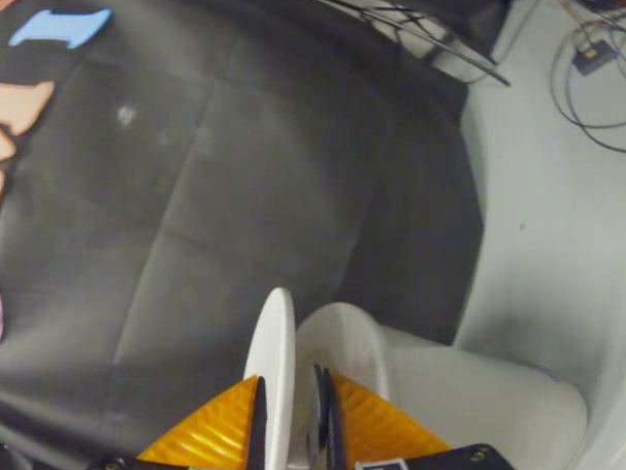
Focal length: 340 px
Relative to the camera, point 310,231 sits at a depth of 29.3 in.
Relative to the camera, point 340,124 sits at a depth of 30.6 in.
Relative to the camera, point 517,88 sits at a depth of 30.3 in.
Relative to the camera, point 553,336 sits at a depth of 19.1 in.
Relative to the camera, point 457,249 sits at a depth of 34.2 in.
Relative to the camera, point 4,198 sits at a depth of 20.5 in.
